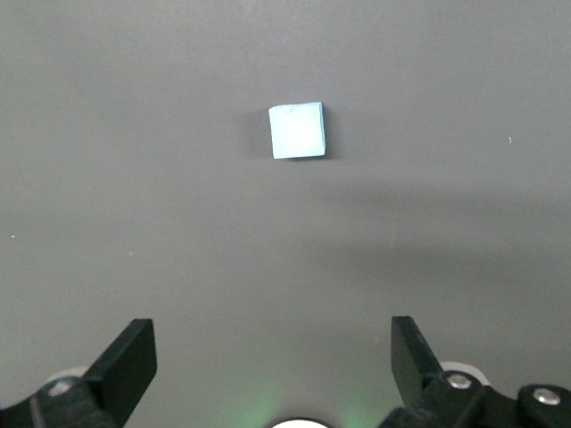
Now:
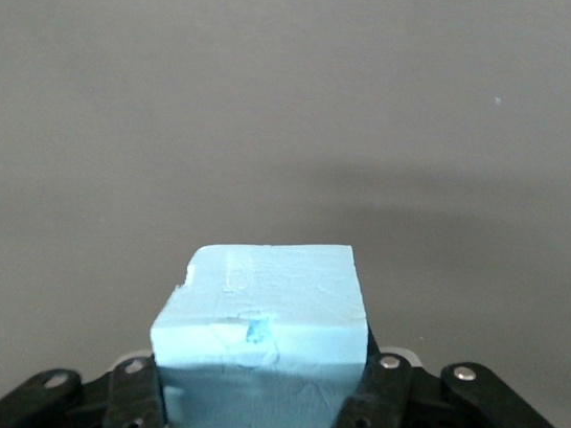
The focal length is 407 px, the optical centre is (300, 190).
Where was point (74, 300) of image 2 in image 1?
[103, 329]
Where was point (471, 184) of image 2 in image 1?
[486, 221]
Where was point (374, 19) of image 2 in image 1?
[386, 64]
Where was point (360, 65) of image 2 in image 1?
[373, 107]
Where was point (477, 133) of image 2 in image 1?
[491, 171]
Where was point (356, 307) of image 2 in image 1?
moved
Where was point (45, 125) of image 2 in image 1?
[82, 165]
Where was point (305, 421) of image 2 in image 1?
moved
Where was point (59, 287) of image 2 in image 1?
[89, 316]
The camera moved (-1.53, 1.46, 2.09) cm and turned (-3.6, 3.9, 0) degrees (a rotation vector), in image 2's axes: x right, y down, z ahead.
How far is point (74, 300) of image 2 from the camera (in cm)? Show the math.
Same point in image 1: (103, 329)
Lens distortion: small
With the camera's turn undone = (103, 329) rotated by (3.6, -3.9, 0) degrees = (72, 305)
Shift in y = 305 - 300 = 5 px, too small to triangulate
Depth by eye ≈ 60.8 cm
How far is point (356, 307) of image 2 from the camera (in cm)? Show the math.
Same point in image 1: it moved, so can't triangulate
Depth by eye ≈ 12.1 cm
